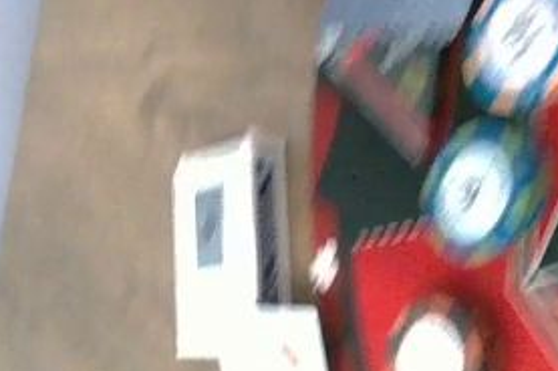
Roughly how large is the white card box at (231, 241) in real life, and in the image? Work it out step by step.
True size ≈ 8.6 cm
Endpoints: (229, 142), (234, 340)
Size in pixels = √((234 − 229)² + (340 − 142)²) = 198 px
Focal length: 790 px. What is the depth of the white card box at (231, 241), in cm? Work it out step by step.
Distance = focal length × true size ÷ size in pixels = 790 × 8.6 ÷ 198 = 34.3 cm
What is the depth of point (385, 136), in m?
0.30
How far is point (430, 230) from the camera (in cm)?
27.6
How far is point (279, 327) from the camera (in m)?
0.32
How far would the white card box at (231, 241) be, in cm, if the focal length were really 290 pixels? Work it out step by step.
Distance = focal length × true size ÷ size in pixels = 290 × 8.6 ÷ 198 = 12.6 cm
